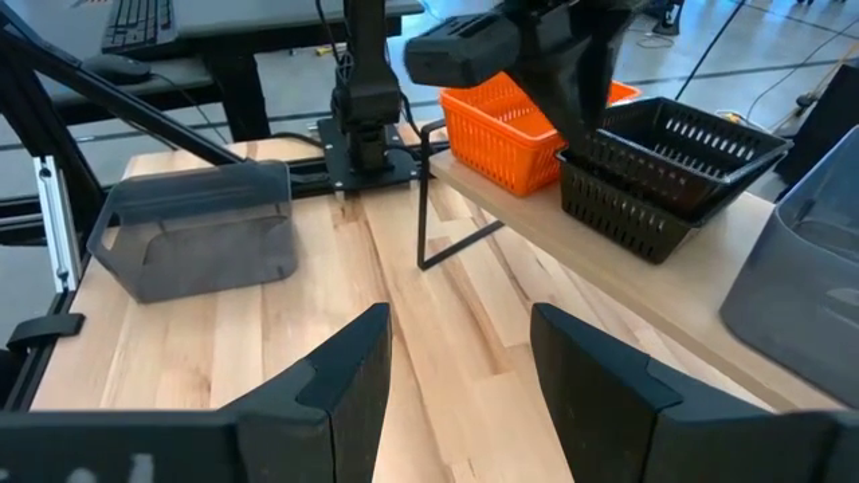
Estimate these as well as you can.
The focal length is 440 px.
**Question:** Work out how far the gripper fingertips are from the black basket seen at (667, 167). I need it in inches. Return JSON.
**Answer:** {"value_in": 8.7}

